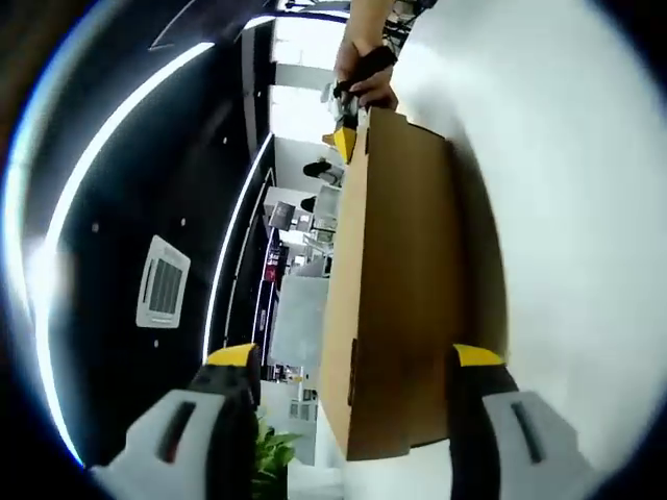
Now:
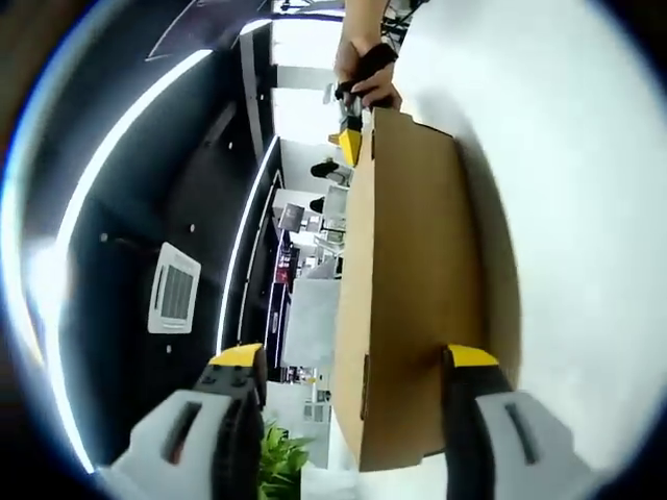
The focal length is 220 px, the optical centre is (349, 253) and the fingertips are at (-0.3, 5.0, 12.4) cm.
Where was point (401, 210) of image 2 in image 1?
[394, 207]
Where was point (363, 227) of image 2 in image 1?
[353, 222]
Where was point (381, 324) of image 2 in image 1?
[368, 323]
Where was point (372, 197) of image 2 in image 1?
[364, 191]
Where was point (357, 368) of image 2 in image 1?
[345, 365]
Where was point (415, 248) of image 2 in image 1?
[406, 243]
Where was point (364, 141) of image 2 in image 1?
[358, 138]
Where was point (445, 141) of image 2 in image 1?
[437, 141]
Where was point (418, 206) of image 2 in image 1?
[409, 204]
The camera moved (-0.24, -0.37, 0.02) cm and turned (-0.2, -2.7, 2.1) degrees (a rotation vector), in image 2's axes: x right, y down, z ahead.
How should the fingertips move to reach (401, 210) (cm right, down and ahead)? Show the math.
Same point in image 1: (394, 207)
Lens distortion: small
With the camera's turn undone = (394, 207) rotated by (0.2, 2.7, -2.1) degrees = (403, 204)
Shift in y = 204 - 210 = -6 px, too small to triangulate
Estimated depth ≈ 15.1 cm
Right of the camera = (x - centre x) × depth / focal length = (401 - 349) × 15.1 / 220 = 3.6 cm
Down from the camera = (y - centre y) × depth / focal length = (210 - 253) × 15.1 / 220 = -3.0 cm
Offset = (right, down, depth) - fingertips = (3.6, -3.0, 15.1) - (-0.3, 5.0, 12.4) = (3.9, -8.0, 2.7) cm
Would the fingertips close on that exact spot? no
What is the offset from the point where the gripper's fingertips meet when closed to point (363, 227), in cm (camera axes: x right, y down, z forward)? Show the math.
Same point in image 1: (353, 222)
Lens distortion: small
With the camera's turn undone = (353, 222) rotated by (0.2, 2.7, -2.1) degrees = (362, 221)
Shift in y = 221 - 227 = -6 px, too small to triangulate
Estimated depth ≈ 17.8 cm
Right of the camera = (x - centre x) × depth / focal length = (363 - 349) × 17.8 / 220 = 1.1 cm
Down from the camera = (y - centre y) × depth / focal length = (227 - 253) × 17.8 / 220 = -2.1 cm
Offset = (right, down, depth) - fingertips = (1.1, -2.1, 17.8) - (-0.3, 5.0, 12.4) = (1.4, -7.1, 5.4) cm
Would the fingertips close on that exact spot? no
